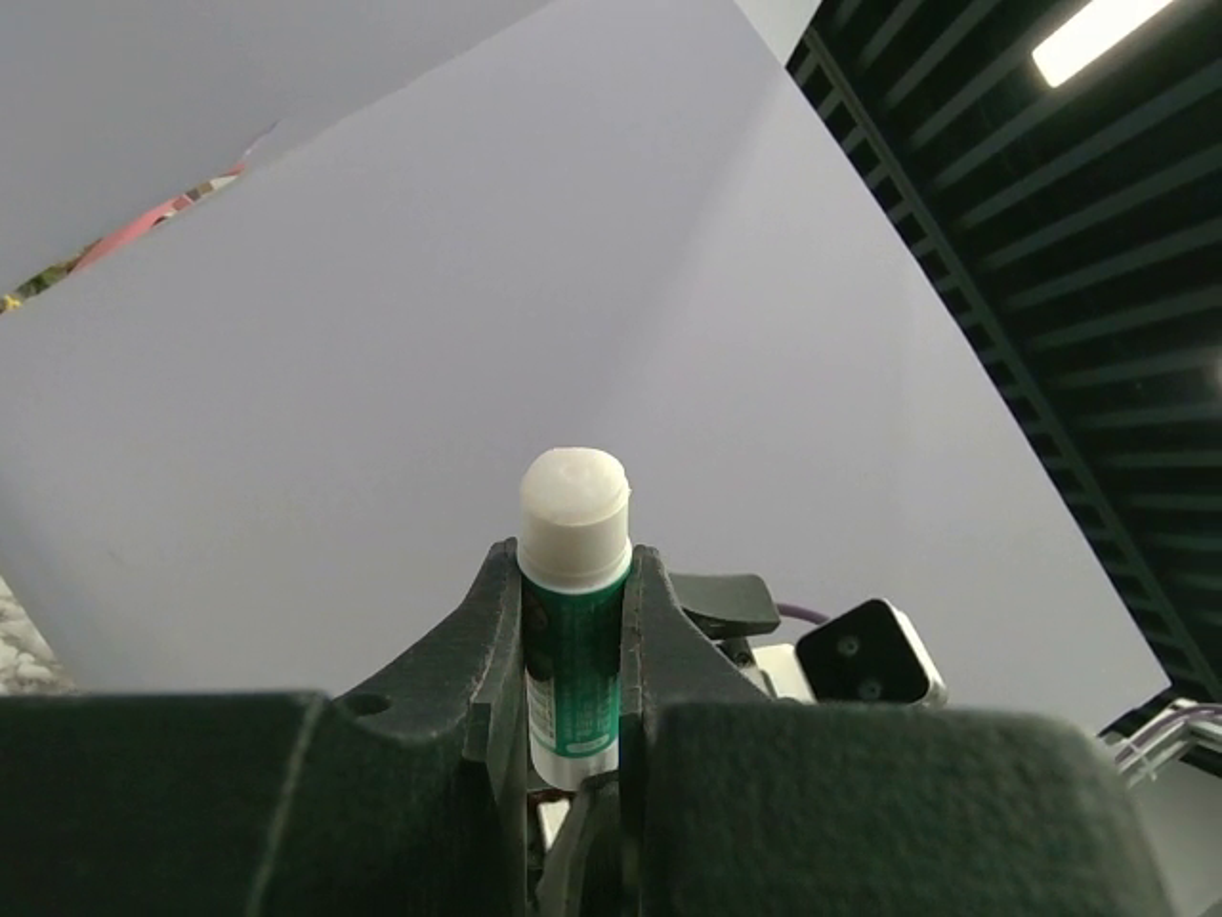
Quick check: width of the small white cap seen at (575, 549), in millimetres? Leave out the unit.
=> 16
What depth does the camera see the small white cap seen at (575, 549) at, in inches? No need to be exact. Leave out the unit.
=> 5
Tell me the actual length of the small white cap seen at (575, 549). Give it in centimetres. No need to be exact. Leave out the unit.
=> 2
